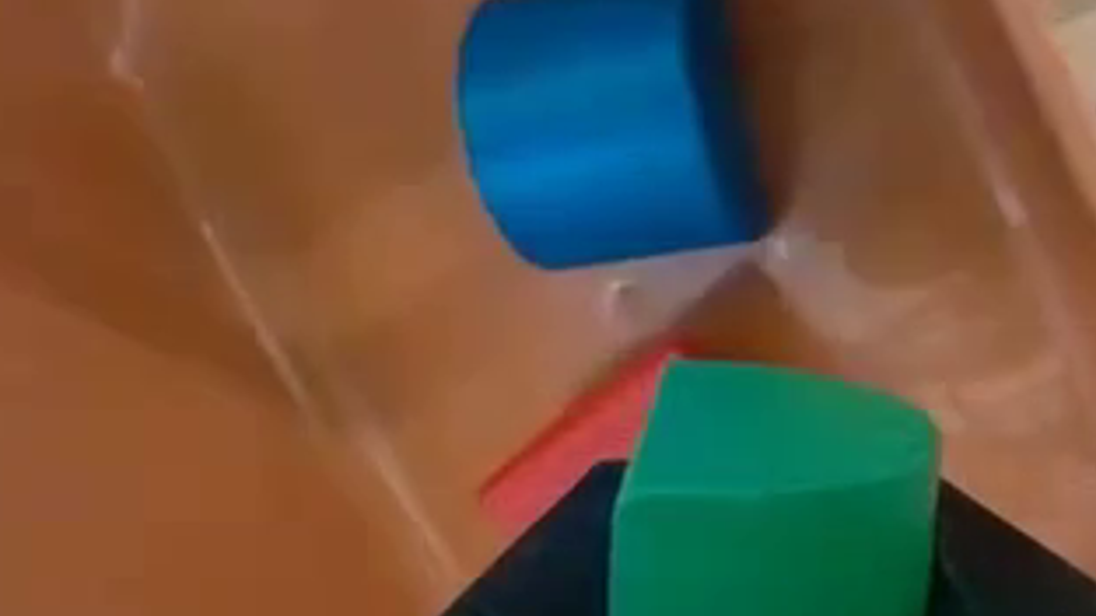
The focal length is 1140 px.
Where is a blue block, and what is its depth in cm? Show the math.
Pixel: (604, 99)
Edge pixels: (460, 144), (742, 89)
Size in pixels = √((742 - 460)² + (144 - 89)²) = 287 px
Physical size ≈ 3.5 cm
Distance = focal length × physical size / size in pixels = 1140 × 3.5 / 287 = 13.9 cm
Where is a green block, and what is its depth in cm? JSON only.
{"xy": [751, 610], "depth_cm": 7.0}
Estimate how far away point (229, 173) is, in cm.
17.4
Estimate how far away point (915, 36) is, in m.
0.14
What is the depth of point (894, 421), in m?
0.09
